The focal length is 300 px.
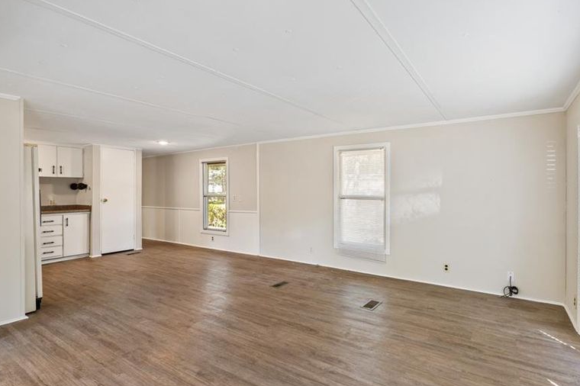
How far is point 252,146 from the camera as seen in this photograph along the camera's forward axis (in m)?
6.44

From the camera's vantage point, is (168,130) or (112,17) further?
(168,130)

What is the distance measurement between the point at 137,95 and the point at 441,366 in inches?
149

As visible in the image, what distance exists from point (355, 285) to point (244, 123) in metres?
2.91

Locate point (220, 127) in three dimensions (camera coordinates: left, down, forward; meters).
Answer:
(1.11, -1.05, 4.88)

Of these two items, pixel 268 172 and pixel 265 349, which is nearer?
pixel 265 349

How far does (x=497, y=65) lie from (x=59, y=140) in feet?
23.6

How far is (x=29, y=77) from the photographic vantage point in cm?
272

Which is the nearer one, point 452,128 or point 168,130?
point 452,128

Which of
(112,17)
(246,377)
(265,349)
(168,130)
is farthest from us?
(168,130)

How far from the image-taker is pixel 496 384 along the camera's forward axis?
80.8 inches

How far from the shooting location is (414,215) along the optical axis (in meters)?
4.49

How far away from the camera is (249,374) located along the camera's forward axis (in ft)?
7.38

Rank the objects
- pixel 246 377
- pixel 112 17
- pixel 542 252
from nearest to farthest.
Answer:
pixel 112 17 → pixel 246 377 → pixel 542 252

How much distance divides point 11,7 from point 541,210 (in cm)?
518

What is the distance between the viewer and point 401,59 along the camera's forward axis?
88.9 inches

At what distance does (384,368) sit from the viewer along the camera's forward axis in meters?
2.27

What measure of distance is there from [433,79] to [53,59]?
310 centimetres

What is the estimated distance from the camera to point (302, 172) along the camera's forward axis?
5.69 meters

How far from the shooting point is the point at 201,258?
6.16 metres

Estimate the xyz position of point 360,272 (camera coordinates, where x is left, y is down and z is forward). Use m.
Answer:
(-1.20, 1.35, 4.98)

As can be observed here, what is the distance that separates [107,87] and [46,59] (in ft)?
2.09

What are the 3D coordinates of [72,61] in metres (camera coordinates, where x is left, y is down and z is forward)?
(1.66, -1.00, 2.37)
